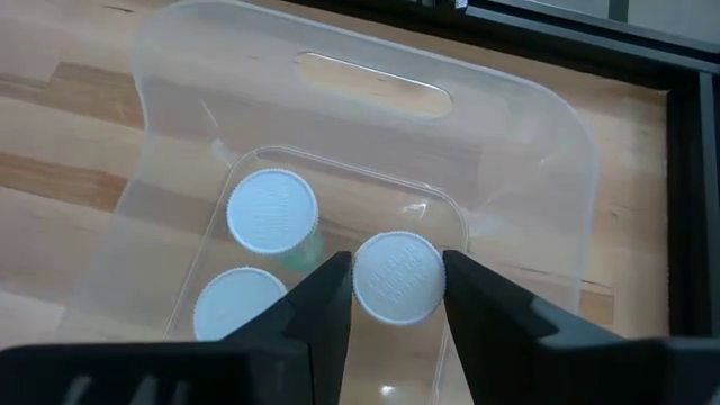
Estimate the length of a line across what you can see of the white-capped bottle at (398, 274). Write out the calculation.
True size ~ 2.6 cm
Edges: (398, 231), (398, 325)
Size in the image = 325 - 231 = 94 px
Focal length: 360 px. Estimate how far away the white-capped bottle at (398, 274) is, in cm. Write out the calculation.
Distance = focal length * true size / size in the image = 360 * 2.6 / 94 = 10.0 cm
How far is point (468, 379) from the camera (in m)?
0.086
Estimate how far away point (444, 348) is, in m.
0.170
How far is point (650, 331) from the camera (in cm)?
17.2
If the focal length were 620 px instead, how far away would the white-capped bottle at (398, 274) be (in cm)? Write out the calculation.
Distance = focal length * true size / size in the image = 620 * 2.6 / 94 = 17.1 cm
